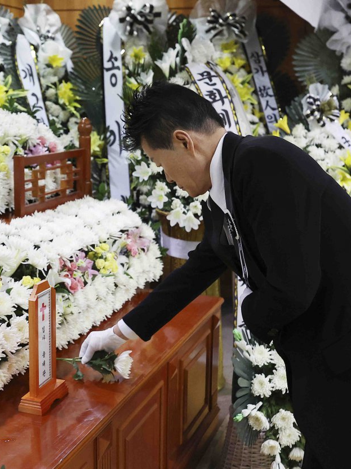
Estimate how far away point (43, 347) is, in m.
1.599
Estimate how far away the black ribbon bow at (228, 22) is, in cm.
347.7
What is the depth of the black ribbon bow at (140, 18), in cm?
339.1
